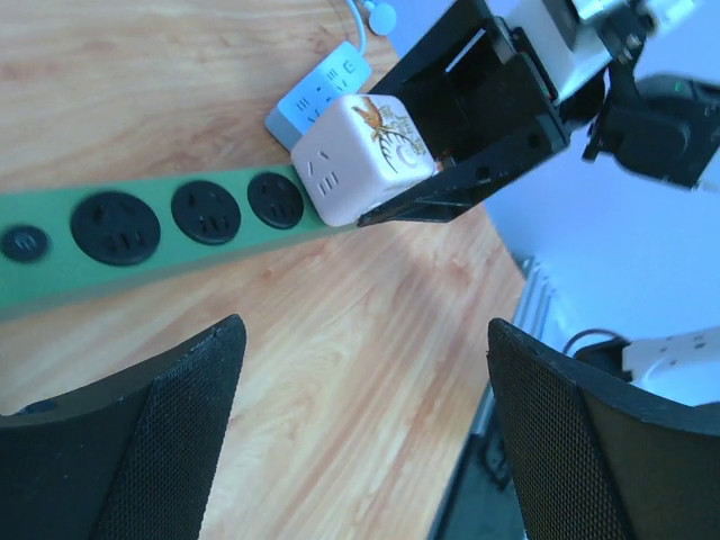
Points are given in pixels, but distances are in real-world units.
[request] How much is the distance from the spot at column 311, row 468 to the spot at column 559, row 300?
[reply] The distance is about 23.6 inches.
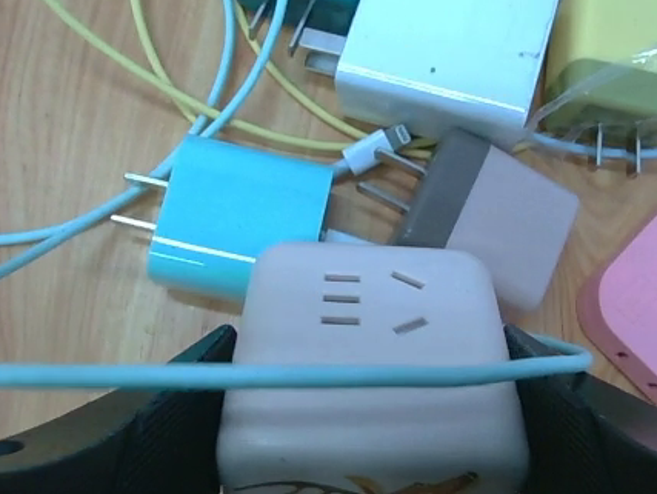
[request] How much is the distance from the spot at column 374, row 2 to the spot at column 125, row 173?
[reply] The distance is about 3.4 inches.
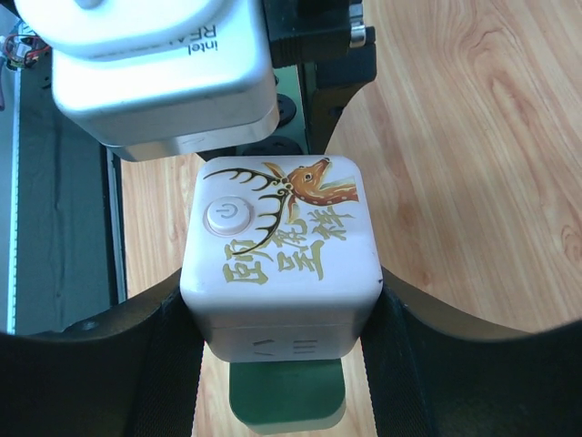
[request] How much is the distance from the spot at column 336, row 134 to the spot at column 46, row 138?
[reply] The distance is about 13.7 inches.
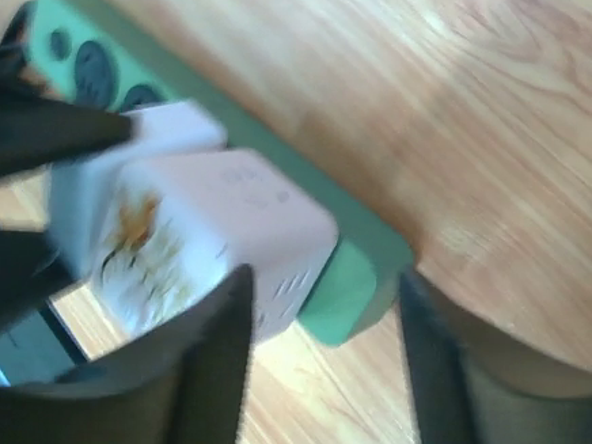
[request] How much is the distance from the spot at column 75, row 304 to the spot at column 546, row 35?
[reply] The distance is about 14.5 inches.
